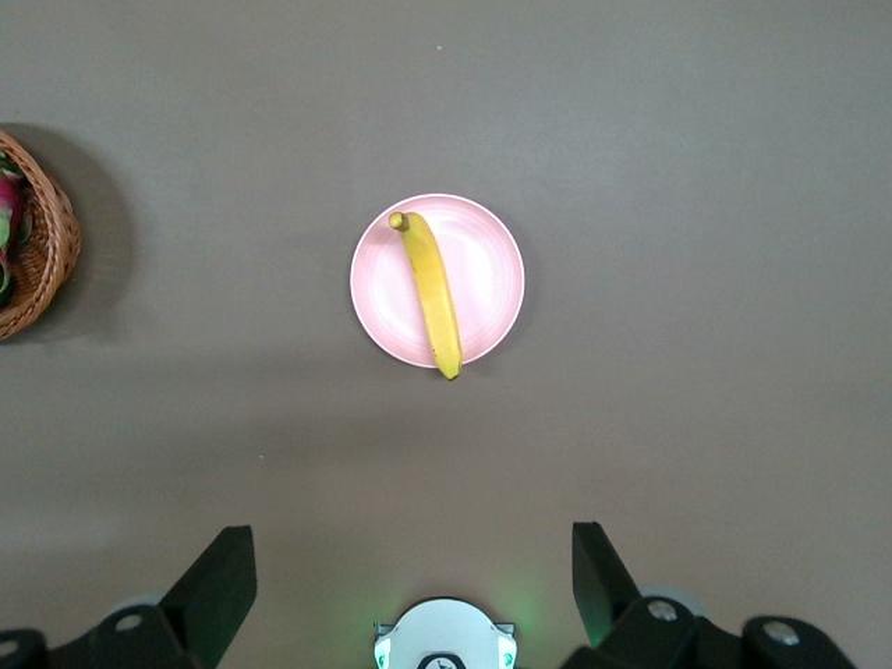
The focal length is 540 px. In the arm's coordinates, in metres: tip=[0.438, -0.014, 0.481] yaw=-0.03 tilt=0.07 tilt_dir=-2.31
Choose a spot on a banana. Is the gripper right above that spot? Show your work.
Banana: pixel (429, 293)
Spot straight below the gripper: (452, 325)
Offset right in the picture ≈ -0.024 m
Offset up in the picture ≈ 0.035 m
Picture right, in the arm's axes = (cos(yaw), sin(yaw)) = (cos(-0.03), sin(-0.03)) = (1.000, -0.030)
Picture up, in the arm's axes = (-sin(yaw), cos(yaw)) = (0.030, 1.000)
Move = offset right × picture right + offset up × picture up = -0.024 × (1.000, -0.030) + 0.035 × (0.030, 1.000) = (-0.023, 0.036) m
Goal = tip + move = (0.438, -0.014) + (-0.023, 0.036) = (0.415, 0.022) m
Distance to move = √((-0.023)² + 0.036²) = 0.043 m
Lined up (within 0.02 m)? 0.043 ≥ 0.02, so no
